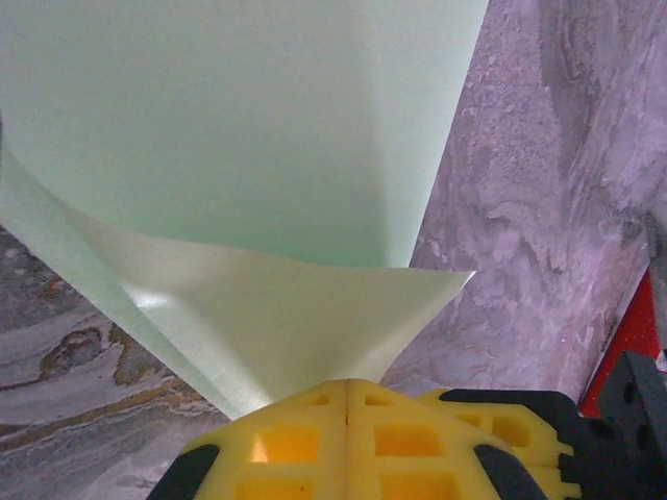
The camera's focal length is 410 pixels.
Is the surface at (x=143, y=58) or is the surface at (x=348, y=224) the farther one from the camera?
The surface at (x=348, y=224).
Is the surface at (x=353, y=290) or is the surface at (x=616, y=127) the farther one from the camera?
The surface at (x=616, y=127).
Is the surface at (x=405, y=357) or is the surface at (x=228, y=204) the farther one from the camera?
The surface at (x=405, y=357).
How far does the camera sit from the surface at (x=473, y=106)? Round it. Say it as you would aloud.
Thirteen centimetres.
